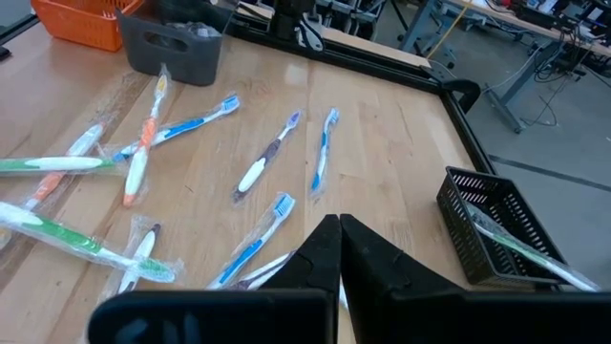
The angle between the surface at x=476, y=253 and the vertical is 12 deg.
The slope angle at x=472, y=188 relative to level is 77 deg.
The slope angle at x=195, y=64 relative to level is 86 deg.
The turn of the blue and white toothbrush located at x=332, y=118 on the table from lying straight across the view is 77 deg.
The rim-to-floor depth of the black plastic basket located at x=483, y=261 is 4 centimetres.
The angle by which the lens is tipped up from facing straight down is 46 deg.
